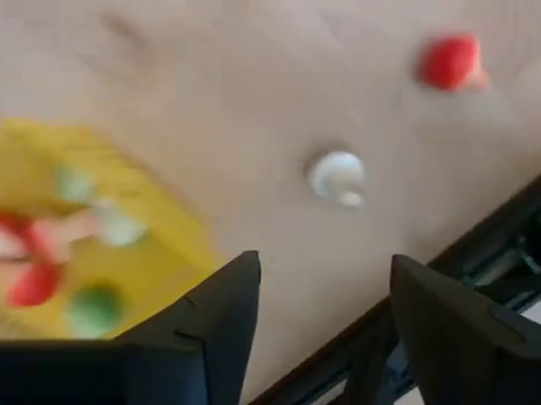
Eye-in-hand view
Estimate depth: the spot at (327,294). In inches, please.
9.8
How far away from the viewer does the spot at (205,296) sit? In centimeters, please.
7.5
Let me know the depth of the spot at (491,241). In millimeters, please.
222
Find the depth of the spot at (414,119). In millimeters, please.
197
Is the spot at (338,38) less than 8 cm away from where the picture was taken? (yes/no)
No.
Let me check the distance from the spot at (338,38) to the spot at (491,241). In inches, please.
6.2
